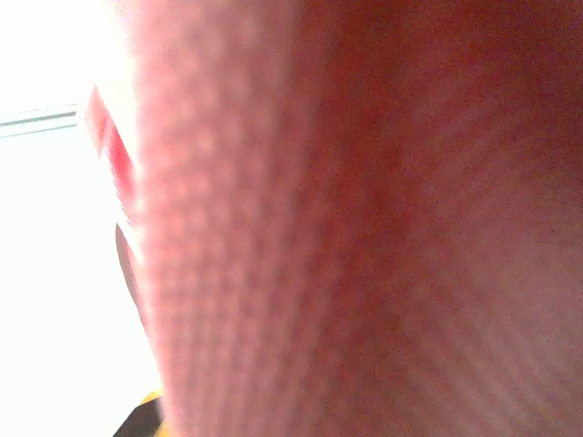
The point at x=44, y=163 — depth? 0.592 m
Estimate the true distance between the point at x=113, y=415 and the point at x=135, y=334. 0.129 m
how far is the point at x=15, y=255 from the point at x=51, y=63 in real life 0.302 m
